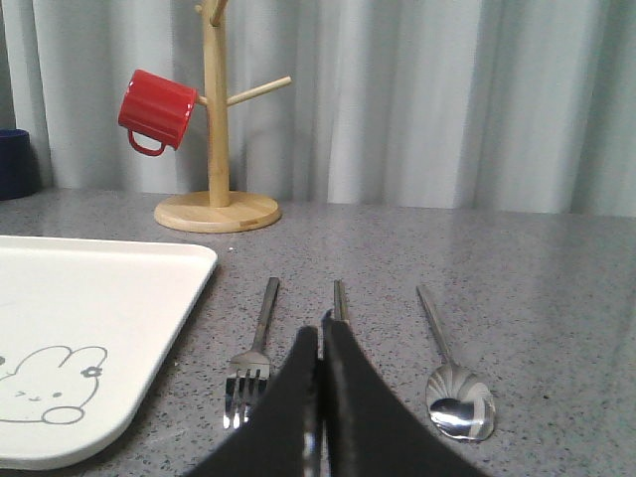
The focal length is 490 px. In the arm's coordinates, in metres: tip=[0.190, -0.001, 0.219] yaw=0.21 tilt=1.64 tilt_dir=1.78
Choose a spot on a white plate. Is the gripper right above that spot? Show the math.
White plate: pixel (95, 310)
Going straight down, the gripper lands: below the picture
Error right in the picture ≈ -0.162 m
Error up in the picture ≈ 0.223 m
Picture right, in the arm's axes = (cos(yaw), sin(yaw)) = (cos(0.21), sin(0.21)) = (0.978, 0.208)
Picture up, in the arm's axes = (-sin(yaw), cos(yaw)) = (-0.208, 0.978)
Move = error right * picture right + error up * picture up = -0.162 * (0.978, 0.208) + 0.223 * (-0.208, 0.978) = (-0.205, 0.184) m
Goal = tip + move = (0.190, -0.001) + (-0.205, 0.184) = (-0.015, 0.183) m
Distance to move = sqrt((-0.205)^2 + 0.184^2) = 0.275 m
Lined up (within 0.02 m)? 0.275 >= 0.02, so no
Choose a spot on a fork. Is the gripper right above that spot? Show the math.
Fork: pixel (250, 367)
Going straight down, the gripper lands: below the picture
Error right in the picture ≈ -0.039 m
Error up in the picture ≈ 0.144 m
Picture right, in the arm's axes = (cos(yaw), sin(yaw)) = (cos(0.21), sin(0.21)) = (0.978, 0.208)
Picture up, in the arm's axes = (-sin(yaw), cos(yaw)) = (-0.208, 0.978)
Move = error right * picture right + error up * picture up = -0.039 * (0.978, 0.208) + 0.144 * (-0.208, 0.978) = (-0.068, 0.133) m
Goal = tip + move = (0.190, -0.001) + (-0.068, 0.133) = (0.122, 0.132) m
Distance to move = sqrt((-0.068)^2 + 0.133^2) = 0.149 m
Lined up (within 0.02 m)? 0.149 >= 0.02, so no
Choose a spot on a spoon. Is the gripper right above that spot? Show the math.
Spoon: pixel (460, 402)
Going straight down, the gripper lands: below the picture
Error right in the picture ≈ 0.079 m
Error up in the picture ≈ 0.132 m
Picture right, in the arm's axes = (cos(yaw), sin(yaw)) = (cos(0.21), sin(0.21)) = (0.978, 0.208)
Picture up, in the arm's axes = (-sin(yaw), cos(yaw)) = (-0.208, 0.978)
Move = error right * picture right + error up * picture up = 0.079 * (0.978, 0.208) + 0.132 * (-0.208, 0.978) = (0.050, 0.146) m
Goal = tip + move = (0.190, -0.001) + (0.050, 0.146) = (0.240, 0.145) m
Distance to move = sqrt(0.050^2 + 0.146^2) = 0.154 m
Lined up (within 0.02 m)? 0.154 >= 0.02, so no
